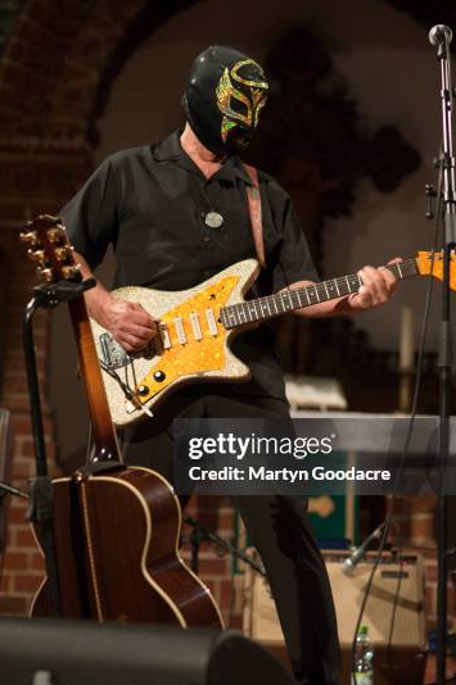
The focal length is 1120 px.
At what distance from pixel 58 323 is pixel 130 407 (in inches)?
147

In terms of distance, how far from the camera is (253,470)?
291 cm

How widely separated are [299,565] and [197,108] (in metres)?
1.27

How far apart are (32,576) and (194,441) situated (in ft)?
11.6

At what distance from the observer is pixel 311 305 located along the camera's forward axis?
120 inches

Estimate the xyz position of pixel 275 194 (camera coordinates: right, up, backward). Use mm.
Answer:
(137, 428, -3224)

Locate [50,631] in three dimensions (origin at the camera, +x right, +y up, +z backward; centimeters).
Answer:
(-27, -44, -172)

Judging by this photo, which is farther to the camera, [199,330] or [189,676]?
[199,330]

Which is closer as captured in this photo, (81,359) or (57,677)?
(57,677)

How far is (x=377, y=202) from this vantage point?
6.73 meters

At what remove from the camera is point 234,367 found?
9.60ft

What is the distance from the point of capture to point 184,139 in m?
3.26

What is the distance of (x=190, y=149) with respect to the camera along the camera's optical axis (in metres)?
3.22

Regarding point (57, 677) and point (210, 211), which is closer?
point (57, 677)

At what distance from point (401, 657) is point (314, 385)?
2.37 m

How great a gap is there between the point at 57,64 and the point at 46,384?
1.84m

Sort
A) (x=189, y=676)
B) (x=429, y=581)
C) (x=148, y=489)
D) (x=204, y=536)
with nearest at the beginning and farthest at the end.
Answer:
(x=189, y=676), (x=148, y=489), (x=204, y=536), (x=429, y=581)

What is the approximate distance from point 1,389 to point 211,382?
11.8 ft

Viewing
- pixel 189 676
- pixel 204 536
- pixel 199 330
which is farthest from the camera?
pixel 204 536

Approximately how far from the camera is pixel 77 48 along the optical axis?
21.0ft

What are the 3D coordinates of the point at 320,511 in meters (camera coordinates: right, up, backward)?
(0.47, -0.86, -5.70)

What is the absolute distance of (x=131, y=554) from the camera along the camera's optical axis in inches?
97.7

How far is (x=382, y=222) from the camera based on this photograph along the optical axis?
6707mm
